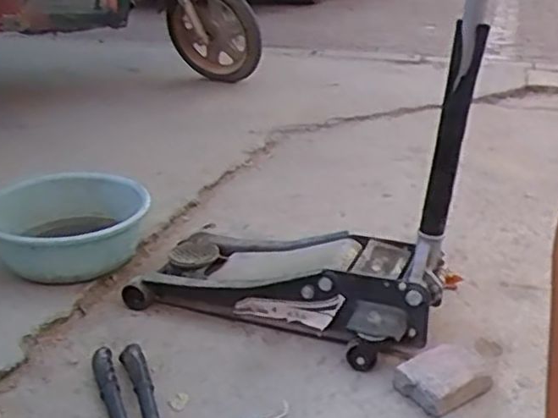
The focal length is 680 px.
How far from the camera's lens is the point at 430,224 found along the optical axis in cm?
119.2

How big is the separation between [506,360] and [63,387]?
768 millimetres

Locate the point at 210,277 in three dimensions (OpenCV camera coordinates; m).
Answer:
(-0.136, 0.137, 1.342)

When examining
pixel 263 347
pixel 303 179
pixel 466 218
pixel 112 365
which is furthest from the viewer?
pixel 303 179

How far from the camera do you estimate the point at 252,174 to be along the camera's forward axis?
6.739ft

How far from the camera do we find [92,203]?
5.099 ft

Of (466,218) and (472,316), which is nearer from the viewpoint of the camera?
(472,316)

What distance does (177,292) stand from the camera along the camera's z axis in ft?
4.330

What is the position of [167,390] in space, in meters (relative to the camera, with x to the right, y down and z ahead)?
(-0.183, 0.298, 1.107)

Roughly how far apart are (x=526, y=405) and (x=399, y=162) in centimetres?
111.9

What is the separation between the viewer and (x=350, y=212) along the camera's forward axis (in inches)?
73.22

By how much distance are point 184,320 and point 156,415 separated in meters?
0.304

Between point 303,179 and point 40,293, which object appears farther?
point 303,179

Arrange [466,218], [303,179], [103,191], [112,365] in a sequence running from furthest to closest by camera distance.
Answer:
1. [303,179]
2. [466,218]
3. [103,191]
4. [112,365]

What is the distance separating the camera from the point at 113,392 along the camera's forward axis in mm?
1072

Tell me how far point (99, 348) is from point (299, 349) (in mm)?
361

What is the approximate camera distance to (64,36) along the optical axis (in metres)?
2.491

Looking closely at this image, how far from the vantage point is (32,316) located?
1.248 meters

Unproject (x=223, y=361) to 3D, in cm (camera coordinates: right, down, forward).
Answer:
(-9.8, 27.3, 120.9)

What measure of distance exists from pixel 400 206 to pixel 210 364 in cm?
84.2

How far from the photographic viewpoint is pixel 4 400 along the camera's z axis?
3.476ft

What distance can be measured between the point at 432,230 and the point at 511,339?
280mm

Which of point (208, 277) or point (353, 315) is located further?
point (208, 277)
